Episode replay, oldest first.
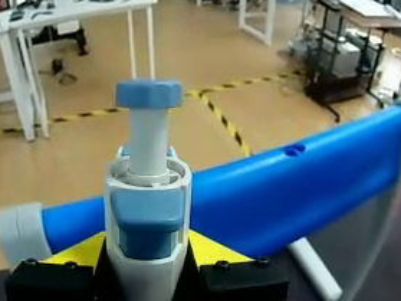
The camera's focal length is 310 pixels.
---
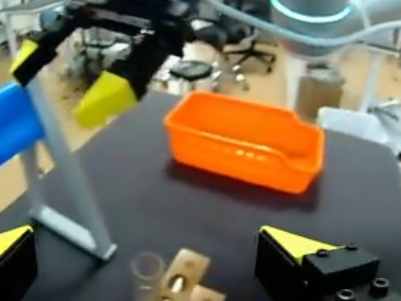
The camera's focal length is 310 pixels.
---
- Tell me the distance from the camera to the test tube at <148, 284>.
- Approximately 0.186 m
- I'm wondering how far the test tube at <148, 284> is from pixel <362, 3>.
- Approximately 0.376 m
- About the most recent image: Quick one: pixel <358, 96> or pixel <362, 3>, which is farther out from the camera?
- Pixel <358, 96>
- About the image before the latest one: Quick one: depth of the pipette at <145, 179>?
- Approximately 0.091 m
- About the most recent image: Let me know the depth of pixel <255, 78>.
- Approximately 2.860 m
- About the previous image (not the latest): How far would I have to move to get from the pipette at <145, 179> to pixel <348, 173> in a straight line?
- Approximately 0.153 m
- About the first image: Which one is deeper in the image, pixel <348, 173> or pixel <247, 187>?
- Pixel <348, 173>
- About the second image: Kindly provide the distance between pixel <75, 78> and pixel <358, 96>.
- Approximately 2.785 m
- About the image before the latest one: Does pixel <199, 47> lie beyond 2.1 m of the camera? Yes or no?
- Yes
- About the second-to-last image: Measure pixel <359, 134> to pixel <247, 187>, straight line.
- Approximately 0.093 m
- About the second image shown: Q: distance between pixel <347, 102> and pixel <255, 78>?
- Approximately 0.919 m
